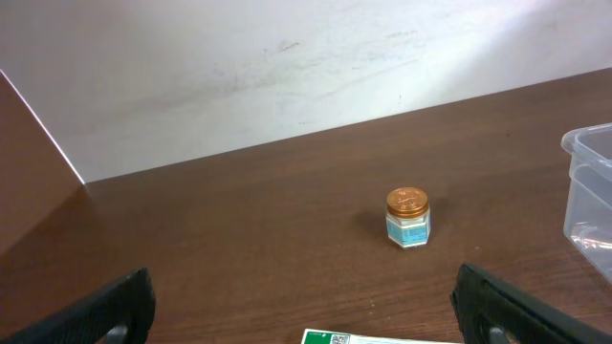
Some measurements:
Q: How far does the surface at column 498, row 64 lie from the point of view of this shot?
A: 561 millimetres
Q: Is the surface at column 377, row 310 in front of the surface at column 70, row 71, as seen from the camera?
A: Yes
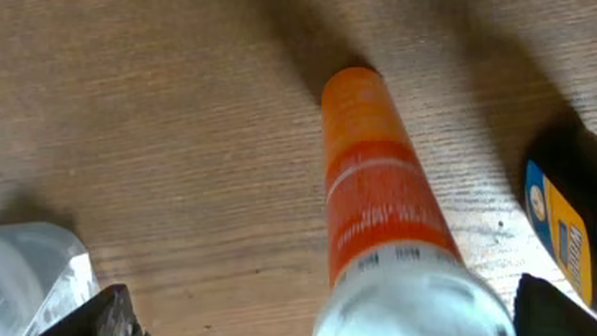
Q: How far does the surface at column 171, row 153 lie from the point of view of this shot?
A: 228 millimetres
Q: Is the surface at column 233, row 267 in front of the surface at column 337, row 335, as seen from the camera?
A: No
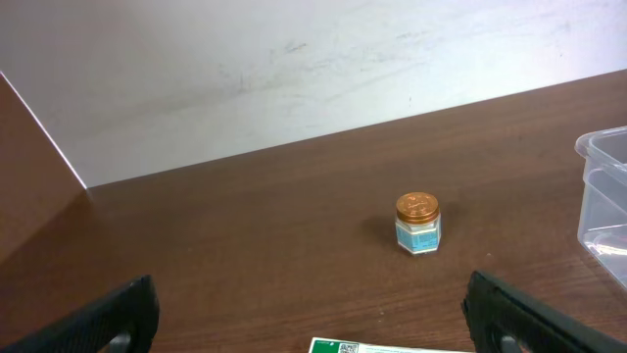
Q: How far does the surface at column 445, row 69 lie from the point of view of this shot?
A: 571 millimetres
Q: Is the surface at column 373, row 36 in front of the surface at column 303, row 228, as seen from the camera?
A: No
